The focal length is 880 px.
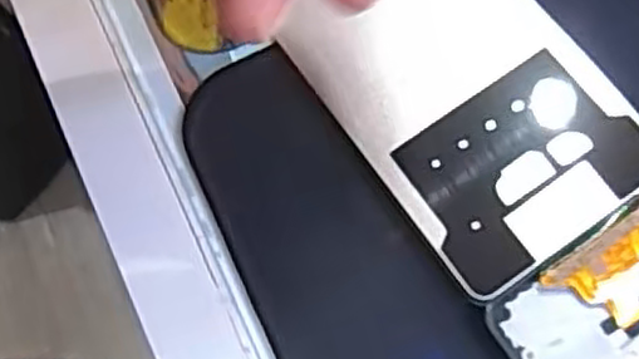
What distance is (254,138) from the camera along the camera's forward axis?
28.0 centimetres

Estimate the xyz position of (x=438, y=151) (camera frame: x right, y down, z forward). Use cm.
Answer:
(3.6, -0.8, 26.0)

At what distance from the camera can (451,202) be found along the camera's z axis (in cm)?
25.4

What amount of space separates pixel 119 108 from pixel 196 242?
2.07 inches

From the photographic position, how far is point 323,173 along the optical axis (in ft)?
0.89

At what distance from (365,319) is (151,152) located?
0.289 ft

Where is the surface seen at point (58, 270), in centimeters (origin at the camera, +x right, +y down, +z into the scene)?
(-41.0, 14.2, 140.3)

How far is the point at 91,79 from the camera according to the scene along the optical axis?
11.49 inches

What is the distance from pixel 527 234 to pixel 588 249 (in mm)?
17

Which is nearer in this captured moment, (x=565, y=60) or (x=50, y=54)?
(x=565, y=60)

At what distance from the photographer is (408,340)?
258 millimetres

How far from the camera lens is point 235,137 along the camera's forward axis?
0.924ft

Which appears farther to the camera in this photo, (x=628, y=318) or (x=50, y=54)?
(x=50, y=54)

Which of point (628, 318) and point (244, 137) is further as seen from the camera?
point (244, 137)

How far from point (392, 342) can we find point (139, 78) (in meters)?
0.12

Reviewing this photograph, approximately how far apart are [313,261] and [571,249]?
7.7 centimetres

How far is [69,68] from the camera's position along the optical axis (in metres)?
0.29

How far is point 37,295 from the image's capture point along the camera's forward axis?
1.39 m

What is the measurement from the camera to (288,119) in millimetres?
278

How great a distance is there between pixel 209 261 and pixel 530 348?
0.10 m

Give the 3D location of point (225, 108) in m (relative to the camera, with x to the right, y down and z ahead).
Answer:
(-0.030, -0.023, 0.283)
